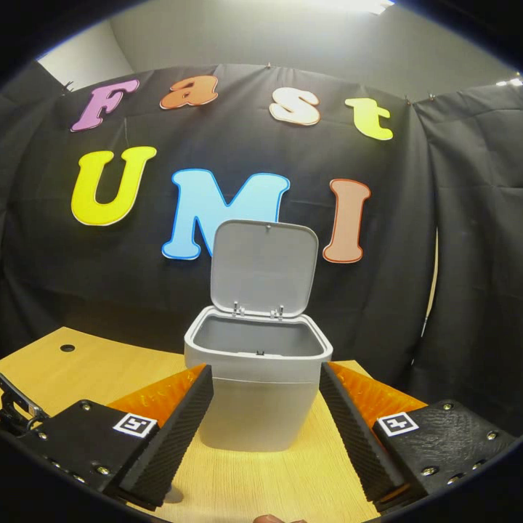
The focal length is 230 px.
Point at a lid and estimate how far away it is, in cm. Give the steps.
Position in the image: (266, 251)
Opposite edges: (211, 264), (314, 273)
Size in the image = sqrt((314 - 211)^2 + (273 - 264)^2) = 103 px
Real size ≈ 18.7 cm
Distance from the camera = focal length * real size / size in the image = 230 * 18.7 / 103 = 41.8 cm
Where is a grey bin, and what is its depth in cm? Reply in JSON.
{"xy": [253, 335], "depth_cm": 43.6}
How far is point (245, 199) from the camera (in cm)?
60.5
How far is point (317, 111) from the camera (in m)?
0.622
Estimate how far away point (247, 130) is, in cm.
59.8
